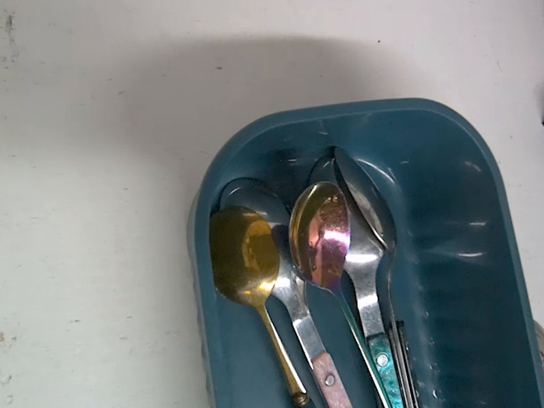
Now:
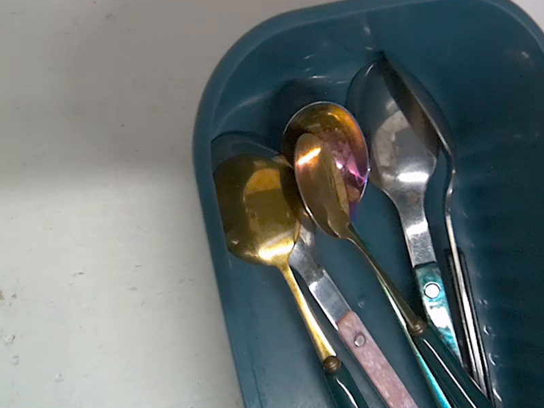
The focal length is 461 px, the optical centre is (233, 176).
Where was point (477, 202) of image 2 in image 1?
[429, 277]
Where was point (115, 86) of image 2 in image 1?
[122, 154]
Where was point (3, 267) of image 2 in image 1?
[7, 311]
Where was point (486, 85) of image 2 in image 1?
[439, 178]
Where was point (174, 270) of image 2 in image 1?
[161, 322]
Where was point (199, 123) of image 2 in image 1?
[201, 201]
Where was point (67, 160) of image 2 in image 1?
[74, 217]
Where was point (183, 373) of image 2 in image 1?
out of view
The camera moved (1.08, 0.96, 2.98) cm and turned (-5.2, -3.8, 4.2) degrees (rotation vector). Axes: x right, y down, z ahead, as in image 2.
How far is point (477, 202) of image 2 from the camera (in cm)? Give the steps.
In image 1: (429, 277)
Lens distortion: small, but non-square pixels can throw off triangulation
Depth ~ 24.3 cm
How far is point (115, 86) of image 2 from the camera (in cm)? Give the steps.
In image 1: (122, 154)
Lens distortion: small, but non-square pixels can throw off triangulation
Depth ~ 21.3 cm
